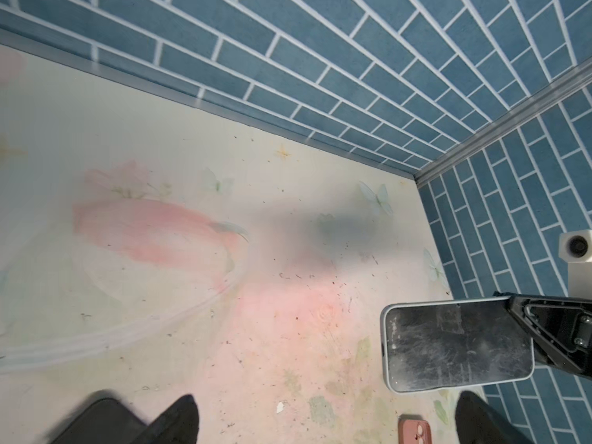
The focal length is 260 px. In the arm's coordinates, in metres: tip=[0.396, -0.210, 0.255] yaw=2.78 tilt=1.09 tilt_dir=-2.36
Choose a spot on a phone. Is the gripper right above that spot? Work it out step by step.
Phone: at (454, 343)
Going straight down, the gripper lands at: (170, 402)
Offset right in the image ≈ 0.174 m
Offset up in the image ≈ 0.040 m
Image right, in the arm's axes = (cos(yaw), sin(yaw)) = (cos(2.78), sin(2.78)) = (-0.935, 0.354)
Image up, in the arm's axes = (-sin(yaw), cos(yaw)) = (-0.354, -0.935)
Move = offset right × image right + offset up × image up = 0.174 × (-0.935, 0.354) + 0.040 × (-0.354, -0.935) = (-0.177, 0.024) m
Goal = tip + move = (0.396, -0.210) + (-0.177, 0.024) = (0.219, -0.186) m
Length of the move = √((-0.177)² + 0.024²) = 0.179 m
Lined up (within 0.02 m)? 0.179 ≥ 0.02, so no
